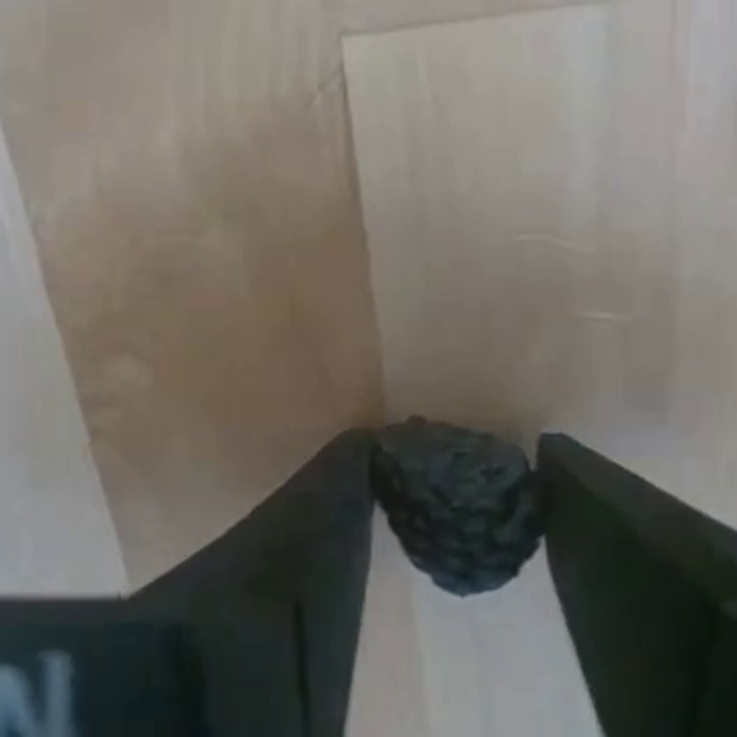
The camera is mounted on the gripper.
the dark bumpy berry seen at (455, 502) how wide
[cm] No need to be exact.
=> 2 cm
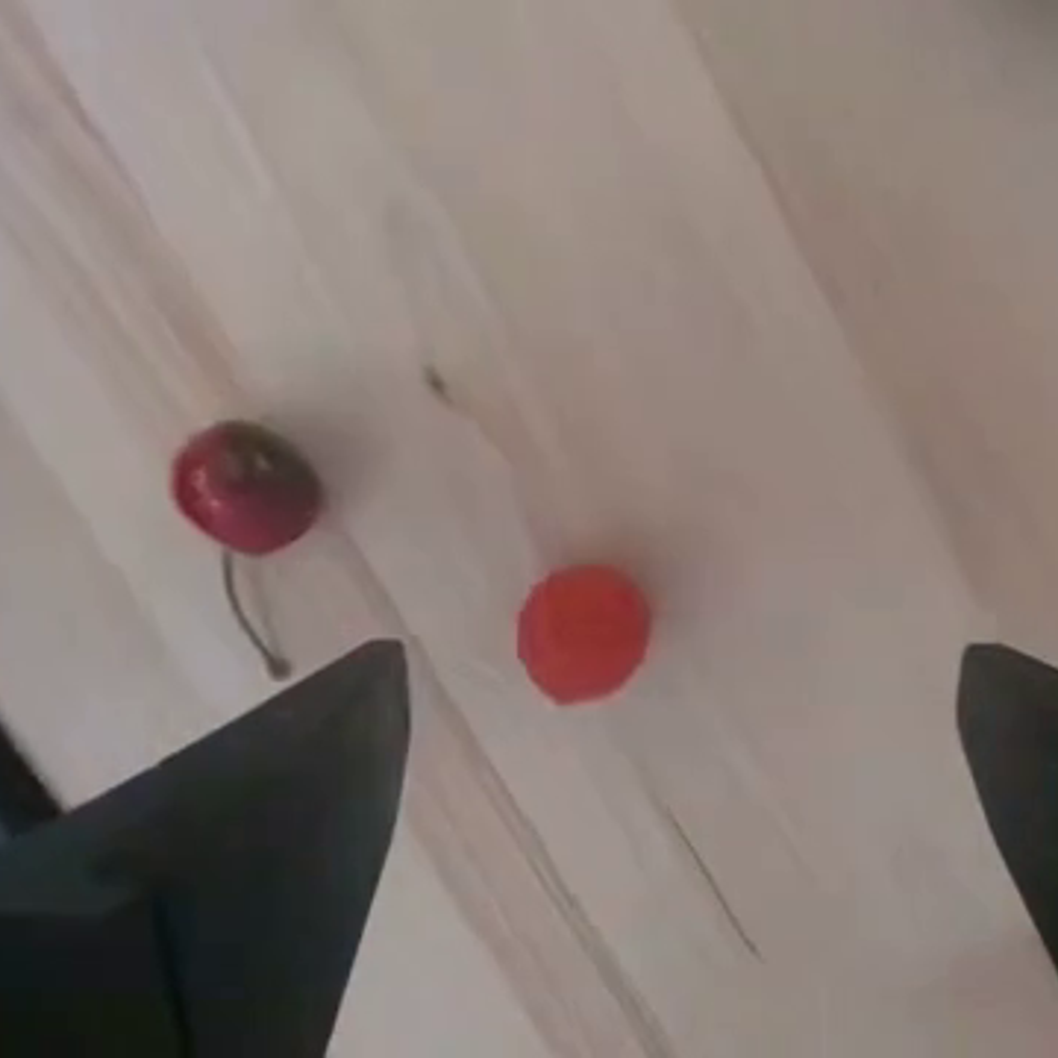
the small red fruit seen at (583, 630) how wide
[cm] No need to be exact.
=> 2 cm
